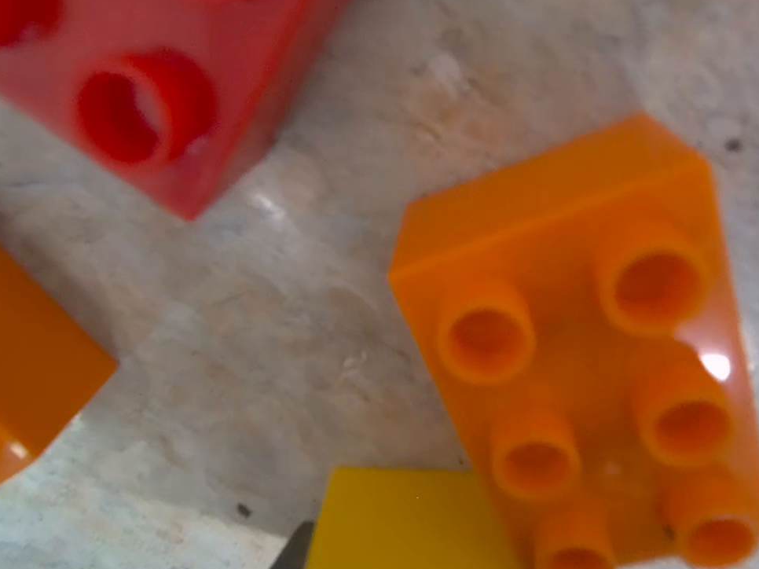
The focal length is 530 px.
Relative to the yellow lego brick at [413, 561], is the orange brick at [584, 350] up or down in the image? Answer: up
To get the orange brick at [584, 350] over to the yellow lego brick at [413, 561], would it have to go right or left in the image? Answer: left
